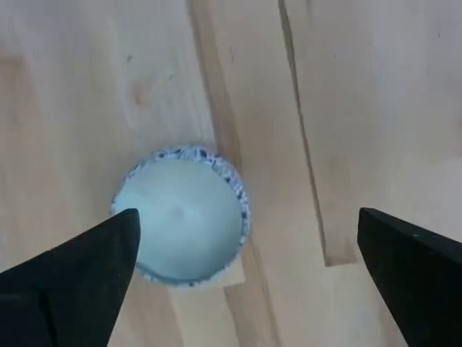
Right now, the blue-and-white patterned candle bowl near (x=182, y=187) is 45 millimetres from the gripper tips.
